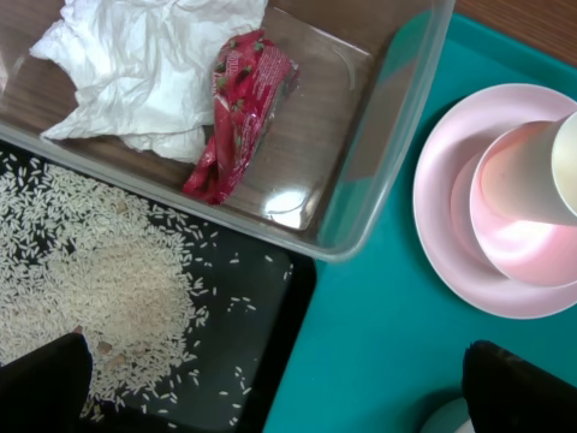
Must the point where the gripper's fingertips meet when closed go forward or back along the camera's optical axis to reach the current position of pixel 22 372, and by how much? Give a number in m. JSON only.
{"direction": "back", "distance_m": 0.025}

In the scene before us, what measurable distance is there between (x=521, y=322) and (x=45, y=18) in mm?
448

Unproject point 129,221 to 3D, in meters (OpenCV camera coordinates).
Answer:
(-0.118, 0.004, 0.286)

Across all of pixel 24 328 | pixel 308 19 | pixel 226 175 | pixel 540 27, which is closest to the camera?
pixel 226 175

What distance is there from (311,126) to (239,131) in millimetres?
86

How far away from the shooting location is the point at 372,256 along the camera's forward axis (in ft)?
1.03

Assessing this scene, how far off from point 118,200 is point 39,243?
0.06 m

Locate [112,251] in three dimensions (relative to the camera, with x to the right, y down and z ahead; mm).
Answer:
(-130, 26, 284)

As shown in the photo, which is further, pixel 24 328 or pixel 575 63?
pixel 575 63

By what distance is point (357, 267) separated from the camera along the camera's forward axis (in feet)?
1.02

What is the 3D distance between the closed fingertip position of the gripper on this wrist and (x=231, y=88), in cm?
19.7

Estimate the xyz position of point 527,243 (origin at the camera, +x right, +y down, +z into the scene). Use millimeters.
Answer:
(198, 22, 327)

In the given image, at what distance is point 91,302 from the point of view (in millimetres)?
281

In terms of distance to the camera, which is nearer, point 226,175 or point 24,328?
point 226,175

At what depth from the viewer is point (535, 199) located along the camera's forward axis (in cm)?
25.7

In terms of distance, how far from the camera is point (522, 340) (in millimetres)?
332

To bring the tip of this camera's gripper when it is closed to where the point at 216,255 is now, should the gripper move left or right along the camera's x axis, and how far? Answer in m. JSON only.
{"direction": "left", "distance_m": 0.051}

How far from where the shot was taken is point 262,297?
30.2cm

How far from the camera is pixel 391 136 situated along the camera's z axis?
22.4 cm

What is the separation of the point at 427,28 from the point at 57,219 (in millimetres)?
281

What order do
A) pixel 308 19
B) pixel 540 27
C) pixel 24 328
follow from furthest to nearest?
pixel 540 27 → pixel 308 19 → pixel 24 328

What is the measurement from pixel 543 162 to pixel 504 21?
0.574ft

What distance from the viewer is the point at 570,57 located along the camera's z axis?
1.155 ft

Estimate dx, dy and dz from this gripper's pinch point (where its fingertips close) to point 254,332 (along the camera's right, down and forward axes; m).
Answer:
(-0.023, 0.055, 0.205)

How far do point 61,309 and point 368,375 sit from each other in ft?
0.78

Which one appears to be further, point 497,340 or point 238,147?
point 497,340

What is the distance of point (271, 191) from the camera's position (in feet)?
1.00
